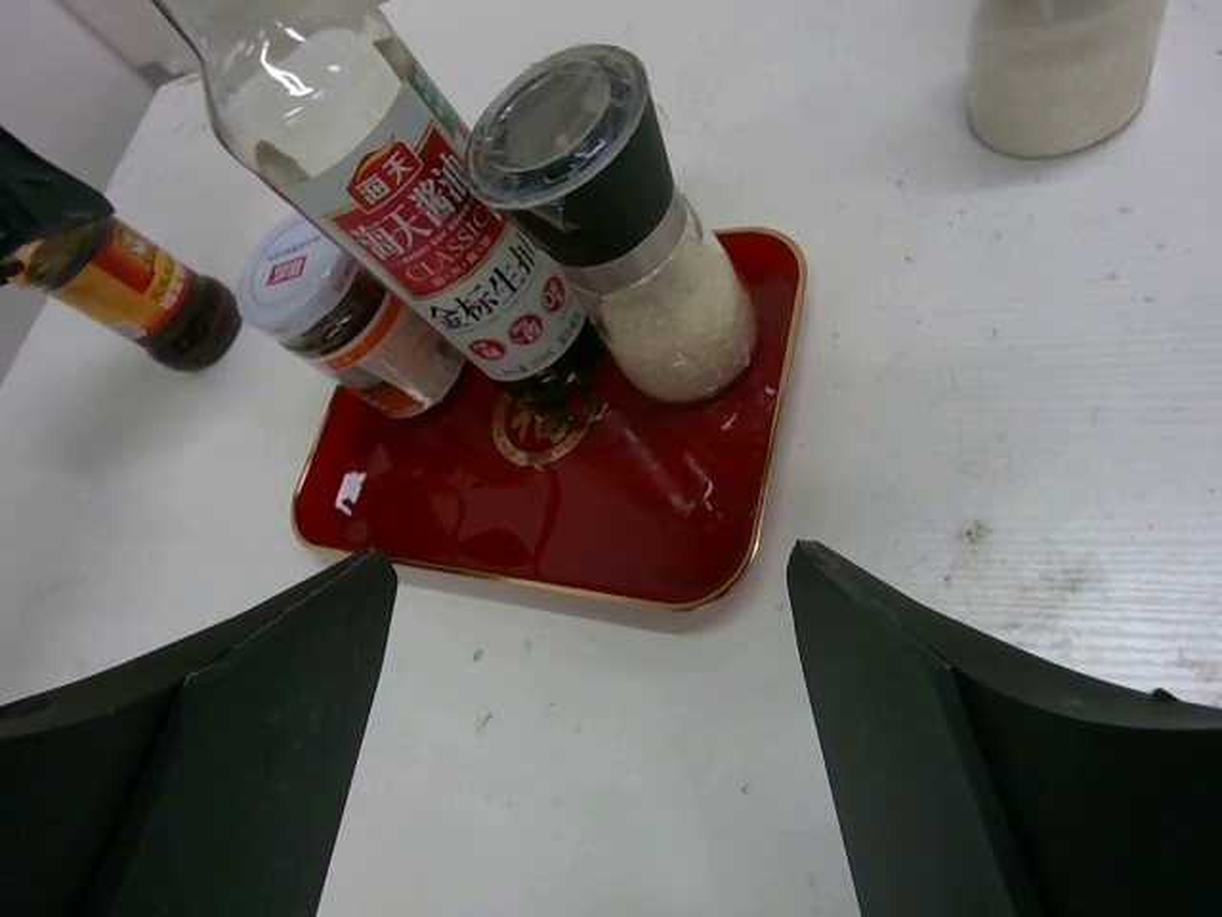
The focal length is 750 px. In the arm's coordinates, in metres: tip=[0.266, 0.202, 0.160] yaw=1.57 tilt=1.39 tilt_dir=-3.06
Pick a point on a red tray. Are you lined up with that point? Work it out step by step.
Red tray: at (634, 501)
Spot straight below the gripper: (775, 694)
Gap right in the picture ≈ -0.049 m
Gap up in the picture ≈ 0.082 m
Picture right, in the arm's axes = (cos(yaw), sin(yaw)) = (cos(1.57), sin(1.57)) = (0.001, 1.000)
Picture up, in the arm's axes = (-sin(yaw), cos(yaw)) = (-1.000, 0.001)
Move = gap right * picture right + gap up * picture up = -0.049 * (0.001, 1.000) + 0.082 * (-1.000, 0.001) = (-0.082, -0.049) m
Goal = tip + move = (0.266, 0.202) + (-0.082, -0.049) = (0.184, 0.153) m
Length of the move = sqrt((-0.082)^2 + (-0.049)^2) = 0.096 m
Lined up (within 0.02 m)? 0.096 >= 0.02, so no
